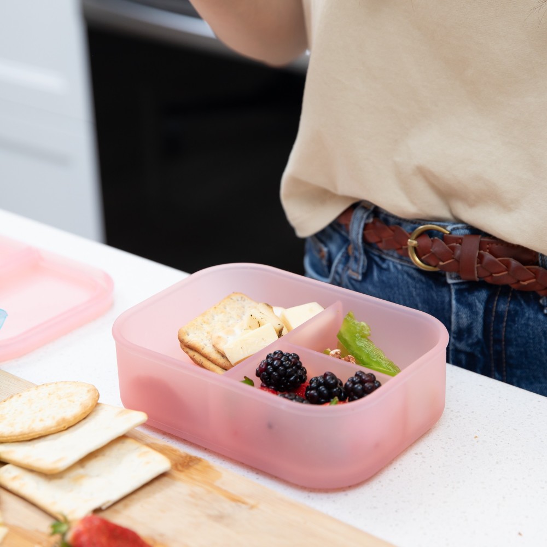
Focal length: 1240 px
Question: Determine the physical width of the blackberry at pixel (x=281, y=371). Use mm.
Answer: 27mm

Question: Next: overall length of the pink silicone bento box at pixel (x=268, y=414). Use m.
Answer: 0.182m, roughly.

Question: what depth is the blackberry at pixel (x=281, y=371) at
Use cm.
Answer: The blackberry at pixel (x=281, y=371) sits about 66.9cm away.

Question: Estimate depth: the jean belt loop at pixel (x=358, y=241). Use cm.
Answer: Maybe 85.1cm.

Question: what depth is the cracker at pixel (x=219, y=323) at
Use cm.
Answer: Maybe 74.6cm.

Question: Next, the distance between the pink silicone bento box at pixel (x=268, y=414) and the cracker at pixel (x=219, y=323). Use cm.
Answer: It comes to 11.0cm.

